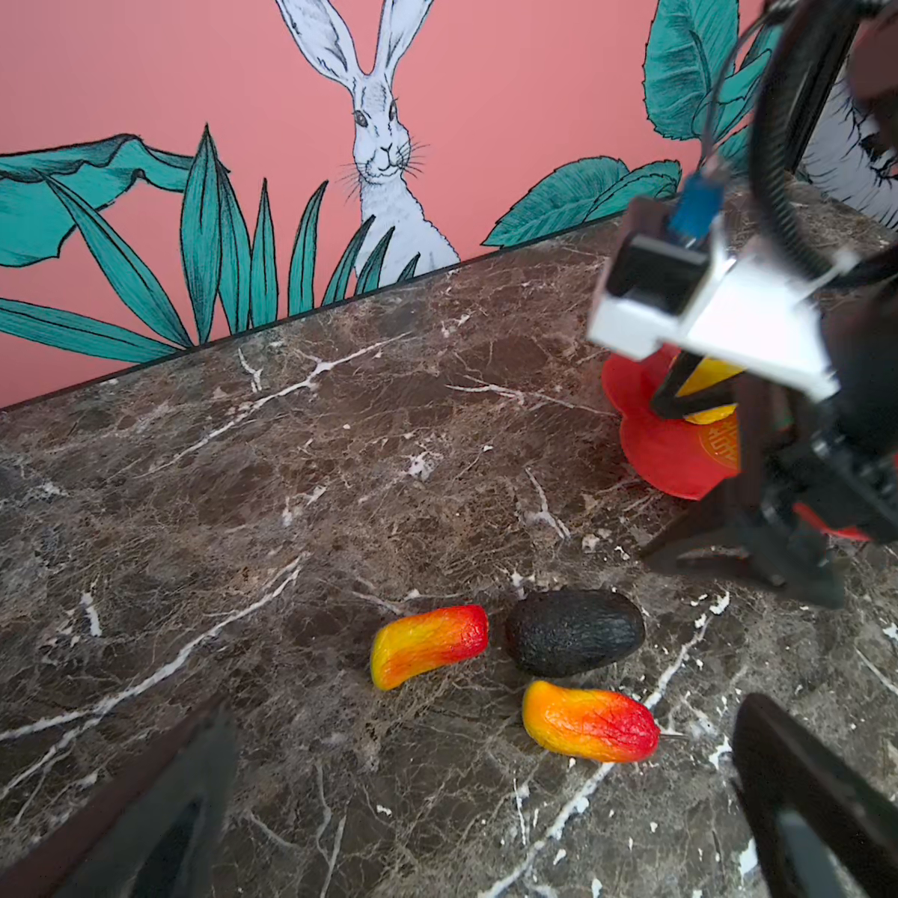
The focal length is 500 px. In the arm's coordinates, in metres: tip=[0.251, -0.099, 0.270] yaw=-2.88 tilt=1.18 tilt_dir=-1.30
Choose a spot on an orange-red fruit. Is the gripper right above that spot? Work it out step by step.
Orange-red fruit: at (419, 643)
Where the gripper would land: (493, 848)
Gap right in the image ≈ -0.046 m
Gap up in the image ≈ 0.097 m
Image right, in the arm's axes = (cos(yaw), sin(yaw)) = (cos(-2.88), sin(-2.88)) = (-0.966, -0.259)
Image up, in the arm's axes = (-sin(yaw), cos(yaw)) = (0.259, -0.966)
Move = gap right × image right + gap up × image up = -0.046 × (-0.966, -0.259) + 0.097 × (0.259, -0.966) = (0.070, -0.082) m
New position = tip + move = (0.251, -0.099) + (0.070, -0.082) = (0.321, -0.181) m
Length of the move = √(0.070² + (-0.082)²) = 0.108 m
Lined up (within 0.02 m)? 0.108 ≥ 0.02, so no
